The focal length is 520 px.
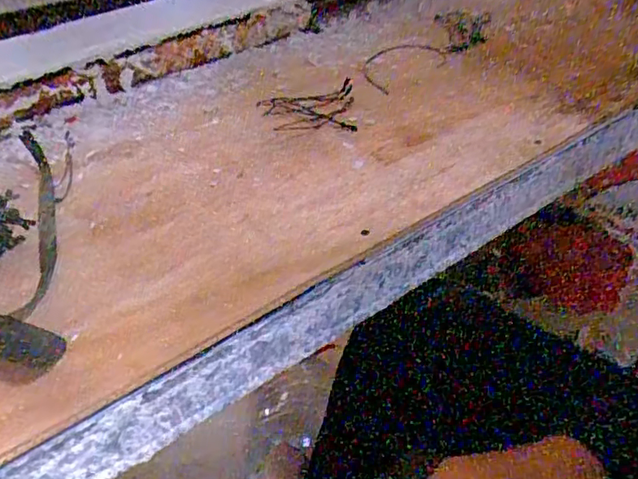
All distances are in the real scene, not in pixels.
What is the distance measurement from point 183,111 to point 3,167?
20.7cm

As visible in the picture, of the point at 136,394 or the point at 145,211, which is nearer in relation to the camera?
the point at 136,394

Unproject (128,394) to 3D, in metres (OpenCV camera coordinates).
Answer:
(-0.131, 0.106, 0.359)

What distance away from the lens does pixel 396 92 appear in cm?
66.4

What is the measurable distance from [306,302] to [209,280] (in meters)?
0.081

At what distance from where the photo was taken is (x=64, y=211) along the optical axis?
498mm

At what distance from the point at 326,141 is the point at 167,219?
7.71 inches

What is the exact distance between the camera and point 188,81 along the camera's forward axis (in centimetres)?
71.0

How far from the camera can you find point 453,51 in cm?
75.3

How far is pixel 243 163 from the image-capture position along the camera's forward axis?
553 millimetres

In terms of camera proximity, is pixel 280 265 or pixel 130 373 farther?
pixel 280 265

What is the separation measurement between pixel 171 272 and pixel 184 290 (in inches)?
0.99

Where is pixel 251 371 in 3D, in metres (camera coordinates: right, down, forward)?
(-0.056, 0.109, 0.431)

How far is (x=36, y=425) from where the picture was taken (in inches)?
13.21

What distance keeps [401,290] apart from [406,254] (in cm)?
4.4

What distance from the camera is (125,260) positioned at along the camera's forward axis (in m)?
0.447

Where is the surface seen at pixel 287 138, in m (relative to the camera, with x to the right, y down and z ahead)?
(-0.035, -0.112, 0.579)

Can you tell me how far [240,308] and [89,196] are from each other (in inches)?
9.04

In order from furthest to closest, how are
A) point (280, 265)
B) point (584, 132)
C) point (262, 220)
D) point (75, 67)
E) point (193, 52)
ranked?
1. point (193, 52)
2. point (75, 67)
3. point (584, 132)
4. point (262, 220)
5. point (280, 265)

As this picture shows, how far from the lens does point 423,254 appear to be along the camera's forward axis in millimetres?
502

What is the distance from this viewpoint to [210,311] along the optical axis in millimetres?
398

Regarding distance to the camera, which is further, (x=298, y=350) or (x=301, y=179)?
(x=301, y=179)

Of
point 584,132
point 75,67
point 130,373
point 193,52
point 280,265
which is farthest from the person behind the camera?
point 193,52
